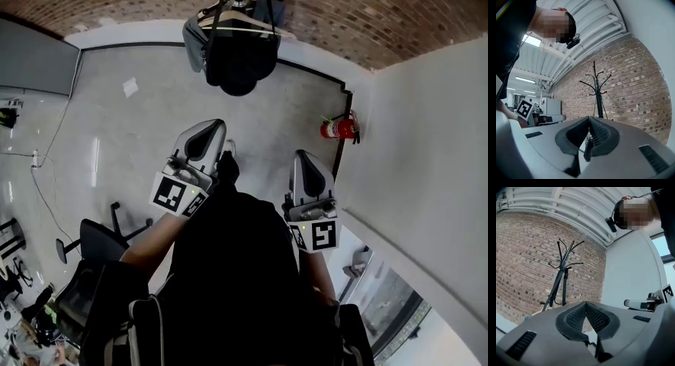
**Question:** Depth reading at the rack @ <596, 92>, in m? No need to be exact. Answer in a sentence.
**Answer:** The camera is 0.6 m from the rack @ <596, 92>.

**Question:** In terms of depth, which comes first from the camera: the spot at pixel <549, 92> or the spot at pixel <581, 56>? Answer in a sentence.
**Answer:** Pretty sure it's the spot at pixel <581, 56>.

**Question:** If I drew a straight line from the rack @ <596, 92> to the spot at pixel <565, 125>, how long would it be, in m? No need to be exact. Tell me briefly.
**Answer:** Approximately 0.5 m.

**Question:** how far away is the spot at pixel <586, 114> from the camera in this shot
Measure in m. No need to be exact. Tell me briefly.
**Answer:** 1.0 m or so.

**Question:** how far away is the spot at pixel <543, 97> from the camera in this shot
Measure in m. No need to be exact. Tell me briefly.
**Answer:** 2.5 m, roughly.

**Question:** In terms of depth, which comes first from the camera: the spot at pixel <599, 54> or the spot at pixel <565, 125>? Tell me briefly.
**Answer:** Should be the spot at pixel <565, 125>.

**Question:** how far is the spot at pixel <581, 56> from the spot at pixel <599, 54> in real life
Measure in m. No need to be exact. Tell me briefly.
**Answer:** About 0.5 m apart.

**Question:** Please estimate how far the spot at pixel <586, 114> lies from the spot at pixel <543, 97>. Measure in m. No need to be exact. Tell me briefly.
**Answer:** About 2.8 m apart.

